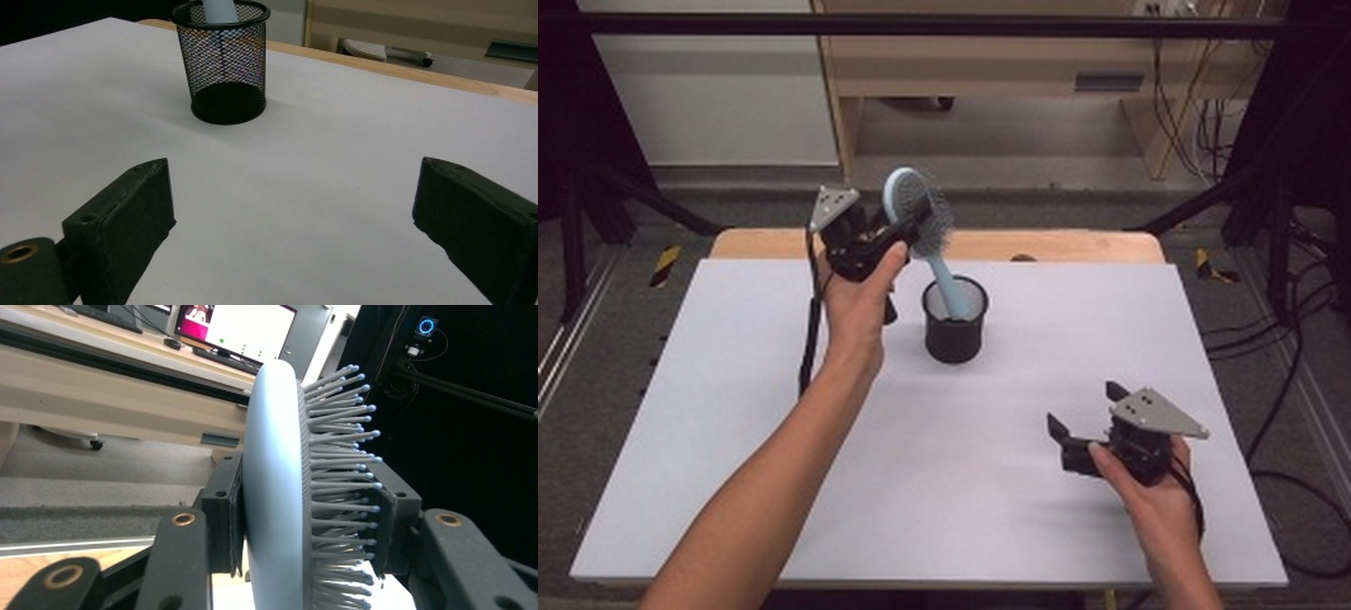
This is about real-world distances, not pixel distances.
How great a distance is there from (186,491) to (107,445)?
2.007ft

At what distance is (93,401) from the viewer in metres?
1.108

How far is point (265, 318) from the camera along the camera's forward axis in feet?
5.051

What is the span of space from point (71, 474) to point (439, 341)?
1849 mm

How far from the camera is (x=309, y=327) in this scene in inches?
182.12

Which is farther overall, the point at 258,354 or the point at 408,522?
the point at 258,354

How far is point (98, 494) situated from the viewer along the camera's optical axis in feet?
4.358

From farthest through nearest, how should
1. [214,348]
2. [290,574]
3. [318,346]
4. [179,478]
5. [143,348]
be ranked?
[318,346]
[179,478]
[214,348]
[143,348]
[290,574]

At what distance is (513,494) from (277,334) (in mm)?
1341

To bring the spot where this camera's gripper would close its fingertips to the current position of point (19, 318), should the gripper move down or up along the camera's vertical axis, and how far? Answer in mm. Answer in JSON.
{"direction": "up", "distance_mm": 435}

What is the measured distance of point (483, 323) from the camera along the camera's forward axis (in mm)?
1046

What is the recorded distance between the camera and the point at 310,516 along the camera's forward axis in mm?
78

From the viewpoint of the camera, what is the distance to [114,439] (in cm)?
184.2

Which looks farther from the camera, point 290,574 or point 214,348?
point 214,348

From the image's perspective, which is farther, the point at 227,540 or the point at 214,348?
the point at 214,348

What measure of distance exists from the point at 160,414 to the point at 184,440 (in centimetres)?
18.5

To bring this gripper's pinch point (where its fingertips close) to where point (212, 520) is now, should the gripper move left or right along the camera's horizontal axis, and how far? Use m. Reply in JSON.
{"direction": "left", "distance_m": 0.026}

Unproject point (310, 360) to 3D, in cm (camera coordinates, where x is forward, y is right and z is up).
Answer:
(497.8, 73.1, 175.8)

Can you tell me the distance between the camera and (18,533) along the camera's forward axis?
3.311 feet

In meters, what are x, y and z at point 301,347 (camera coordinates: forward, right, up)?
(4.732, 0.543, 1.890)

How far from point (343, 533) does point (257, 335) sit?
1.656 metres

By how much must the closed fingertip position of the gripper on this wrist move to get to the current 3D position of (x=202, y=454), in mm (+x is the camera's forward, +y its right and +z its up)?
(2011, -529, 32)

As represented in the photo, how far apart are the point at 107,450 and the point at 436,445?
1790 mm

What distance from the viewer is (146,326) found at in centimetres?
150.2

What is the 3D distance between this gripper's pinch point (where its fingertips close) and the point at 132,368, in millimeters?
861

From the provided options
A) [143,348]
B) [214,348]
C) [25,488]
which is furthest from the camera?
[214,348]

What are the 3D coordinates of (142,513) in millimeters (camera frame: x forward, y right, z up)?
(1330, -616, -267)
